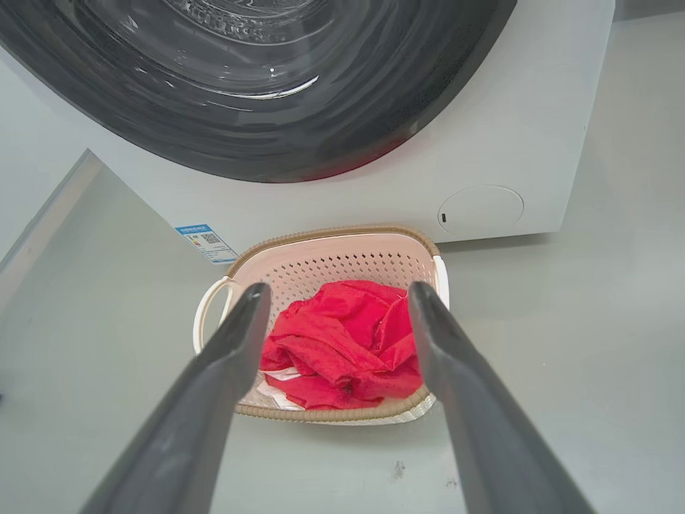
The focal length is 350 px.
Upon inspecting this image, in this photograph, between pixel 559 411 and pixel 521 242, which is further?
pixel 521 242

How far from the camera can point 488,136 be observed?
40.0 cm

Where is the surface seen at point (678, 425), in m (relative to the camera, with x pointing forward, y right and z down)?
(0.329, 0.346, 0.173)

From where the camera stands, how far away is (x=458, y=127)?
0.40 m

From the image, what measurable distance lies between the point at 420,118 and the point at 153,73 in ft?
0.94

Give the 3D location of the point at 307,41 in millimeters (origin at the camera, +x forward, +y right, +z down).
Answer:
(355, -33, -207)

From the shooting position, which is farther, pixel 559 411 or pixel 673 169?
pixel 673 169

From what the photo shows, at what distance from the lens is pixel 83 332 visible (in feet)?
2.47

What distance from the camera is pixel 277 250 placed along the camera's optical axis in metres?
0.49

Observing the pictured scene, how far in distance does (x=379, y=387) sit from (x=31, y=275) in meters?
1.09

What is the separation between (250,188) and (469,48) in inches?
12.27

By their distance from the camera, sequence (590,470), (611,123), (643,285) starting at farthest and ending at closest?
(611,123)
(643,285)
(590,470)

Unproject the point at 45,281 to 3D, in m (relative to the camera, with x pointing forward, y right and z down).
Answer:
(0.923, -0.777, 0.064)

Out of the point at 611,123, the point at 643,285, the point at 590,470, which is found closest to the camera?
the point at 590,470

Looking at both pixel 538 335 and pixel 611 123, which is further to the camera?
pixel 611 123

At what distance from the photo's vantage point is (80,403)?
2.047ft

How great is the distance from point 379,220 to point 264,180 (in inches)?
6.71

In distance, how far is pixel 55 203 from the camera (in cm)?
105.6

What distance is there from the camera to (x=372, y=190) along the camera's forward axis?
0.47m

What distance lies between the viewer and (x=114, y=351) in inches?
26.75

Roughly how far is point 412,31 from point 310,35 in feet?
0.33

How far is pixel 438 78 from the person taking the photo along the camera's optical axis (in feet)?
1.09

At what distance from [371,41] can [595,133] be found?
52.4 cm
